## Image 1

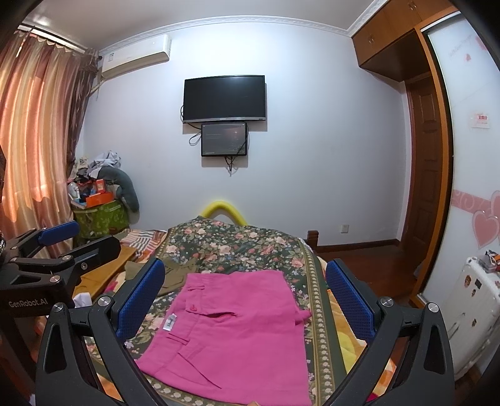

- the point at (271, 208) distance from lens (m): 1.8
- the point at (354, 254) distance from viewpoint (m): 1.8
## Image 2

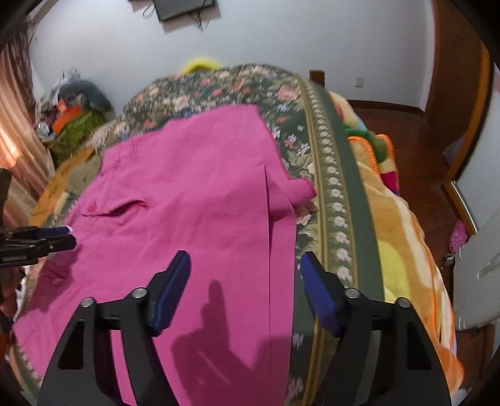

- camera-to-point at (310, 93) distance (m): 0.3
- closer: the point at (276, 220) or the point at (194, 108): point at (276, 220)
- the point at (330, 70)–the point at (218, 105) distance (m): 1.4
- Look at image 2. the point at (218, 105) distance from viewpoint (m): 0.4
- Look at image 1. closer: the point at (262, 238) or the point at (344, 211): point at (262, 238)
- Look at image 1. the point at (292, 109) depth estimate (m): 1.6
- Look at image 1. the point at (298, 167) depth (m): 1.7
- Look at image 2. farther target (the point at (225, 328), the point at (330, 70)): point at (330, 70)
